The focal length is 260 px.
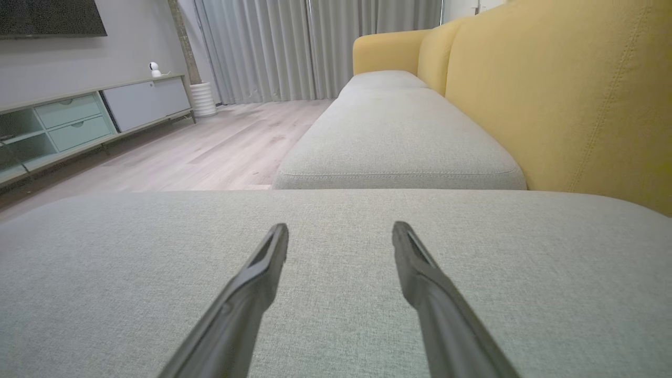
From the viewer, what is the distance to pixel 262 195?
414 mm

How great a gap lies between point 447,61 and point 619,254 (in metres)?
1.432

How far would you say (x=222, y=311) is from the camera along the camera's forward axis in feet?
0.221

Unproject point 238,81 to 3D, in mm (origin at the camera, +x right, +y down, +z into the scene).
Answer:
(-1353, -1782, 3557)

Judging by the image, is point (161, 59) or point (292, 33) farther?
point (292, 33)

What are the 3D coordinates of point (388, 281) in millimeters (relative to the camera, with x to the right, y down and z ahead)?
(45, 62, 224)

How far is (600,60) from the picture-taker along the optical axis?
0.373 m

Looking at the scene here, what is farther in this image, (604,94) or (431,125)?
(431,125)

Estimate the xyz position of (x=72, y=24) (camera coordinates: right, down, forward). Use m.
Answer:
(-1.961, -1.385, 1.785)

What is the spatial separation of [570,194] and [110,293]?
22.88 inches

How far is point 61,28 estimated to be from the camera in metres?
1.713

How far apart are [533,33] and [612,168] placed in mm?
350

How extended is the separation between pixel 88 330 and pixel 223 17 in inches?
160.79

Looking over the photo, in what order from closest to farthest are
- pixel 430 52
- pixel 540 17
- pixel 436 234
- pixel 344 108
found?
pixel 436 234 < pixel 540 17 < pixel 344 108 < pixel 430 52

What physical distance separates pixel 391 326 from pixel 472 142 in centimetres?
55.5

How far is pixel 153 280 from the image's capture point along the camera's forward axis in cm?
24.7

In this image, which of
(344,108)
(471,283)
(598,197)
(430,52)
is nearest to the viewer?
(471,283)

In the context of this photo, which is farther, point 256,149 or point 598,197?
point 256,149

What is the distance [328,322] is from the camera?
0.196m

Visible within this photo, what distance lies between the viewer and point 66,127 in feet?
5.293

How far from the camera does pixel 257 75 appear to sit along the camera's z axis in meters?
3.487

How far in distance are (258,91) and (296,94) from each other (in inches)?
21.97

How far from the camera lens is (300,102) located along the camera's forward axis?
3.432m
